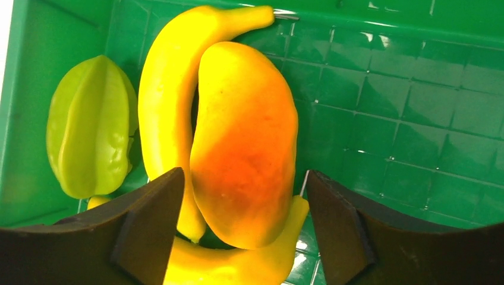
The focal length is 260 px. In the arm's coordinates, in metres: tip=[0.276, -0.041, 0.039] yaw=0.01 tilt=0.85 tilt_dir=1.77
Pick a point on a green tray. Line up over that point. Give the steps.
Green tray: at (389, 63)
Where the gripper would land: (244, 173)
Error right in the picture ≈ 0.087 m
Error up in the picture ≈ 0.068 m
Picture right, in the arm's axes = (cos(yaw), sin(yaw)) = (cos(0.01), sin(0.01)) = (1.000, 0.010)
Picture up, in the arm's axes = (-sin(yaw), cos(yaw)) = (-0.010, 1.000)
Move = error right × picture right + error up × picture up = 0.087 × (1.000, 0.010) + 0.068 × (-0.010, 1.000) = (0.086, 0.069) m
Target = tip + move = (0.276, -0.041) + (0.086, 0.069) = (0.362, 0.028) m
Distance to move = √(0.086² + 0.069²) = 0.110 m
Lined up to begin with (within 0.02 m)? 0.110 ≥ 0.02, so no
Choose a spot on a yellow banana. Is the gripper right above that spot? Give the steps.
Yellow banana: at (207, 25)
Where the gripper would land: (244, 173)
Error right in the picture ≈ -0.025 m
Error up in the picture ≈ 0.090 m
Picture right, in the arm's axes = (cos(yaw), sin(yaw)) = (cos(0.01), sin(0.01)) = (1.000, 0.010)
Picture up, in the arm's axes = (-sin(yaw), cos(yaw)) = (-0.010, 1.000)
Move = error right × picture right + error up × picture up = -0.025 × (1.000, 0.010) + 0.090 × (-0.010, 1.000) = (-0.026, 0.090) m
Target = tip + move = (0.276, -0.041) + (-0.026, 0.090) = (0.250, 0.049) m
Distance to move = √((-0.026)² + 0.090²) = 0.094 m
Lined up (within 0.02 m)? 0.094 ≥ 0.02, so no
